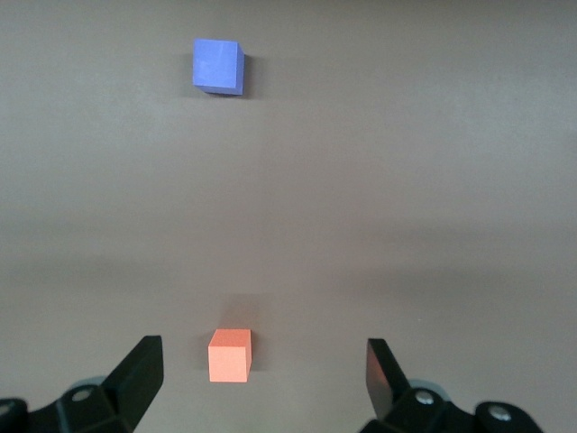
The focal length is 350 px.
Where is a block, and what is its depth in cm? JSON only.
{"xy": [229, 347], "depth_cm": 55.3}
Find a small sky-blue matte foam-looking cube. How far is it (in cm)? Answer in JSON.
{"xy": [217, 59], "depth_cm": 46.9}
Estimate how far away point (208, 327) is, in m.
0.608
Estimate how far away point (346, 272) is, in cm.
58.5
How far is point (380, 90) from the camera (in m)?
0.529
